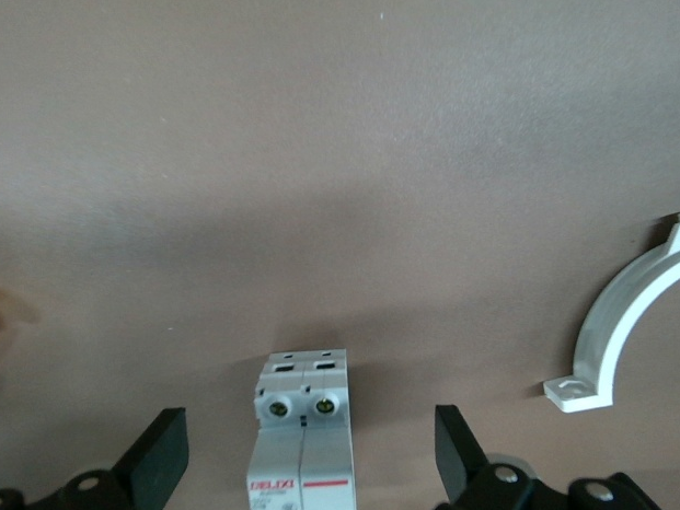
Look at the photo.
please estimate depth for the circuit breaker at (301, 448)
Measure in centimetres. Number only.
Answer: 15.4
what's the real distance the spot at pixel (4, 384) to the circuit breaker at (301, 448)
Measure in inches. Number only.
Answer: 6.2
